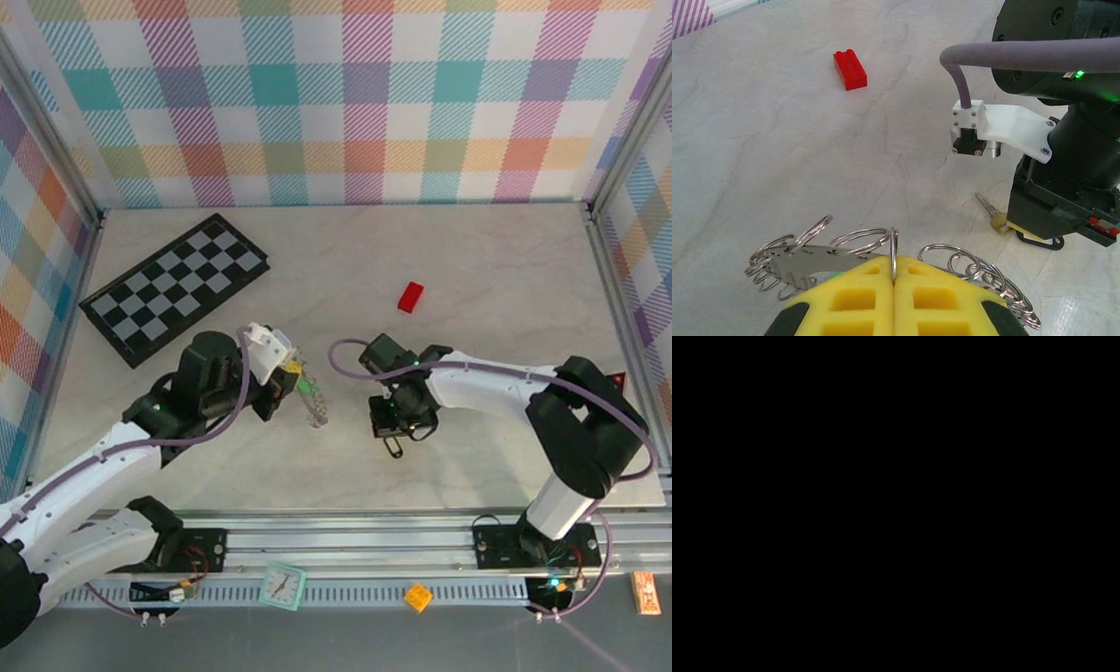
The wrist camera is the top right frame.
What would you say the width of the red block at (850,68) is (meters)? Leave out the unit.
0.036
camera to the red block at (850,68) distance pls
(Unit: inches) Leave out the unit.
15.2
